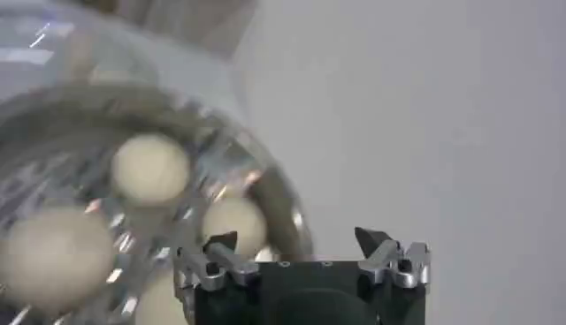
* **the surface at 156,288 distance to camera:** 259 millimeters
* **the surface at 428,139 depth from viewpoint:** 402 millimeters
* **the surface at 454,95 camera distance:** 384 millimeters
